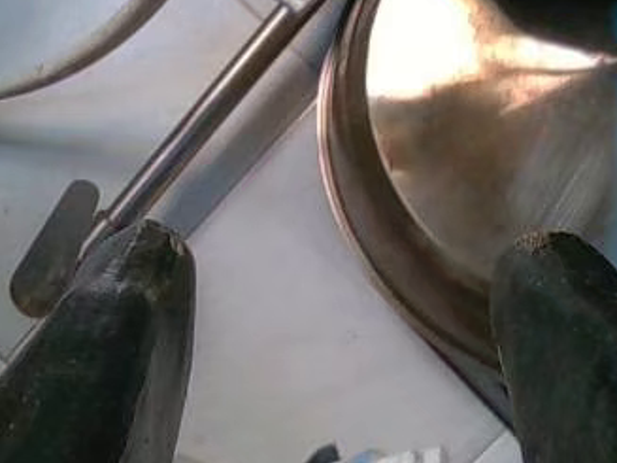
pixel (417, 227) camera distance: 13 inches
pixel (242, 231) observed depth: 16 inches
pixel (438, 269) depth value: 13 inches
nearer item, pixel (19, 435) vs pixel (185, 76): pixel (19, 435)
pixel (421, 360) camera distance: 16 inches
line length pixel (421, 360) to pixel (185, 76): 8 inches
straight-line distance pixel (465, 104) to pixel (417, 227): 2 inches
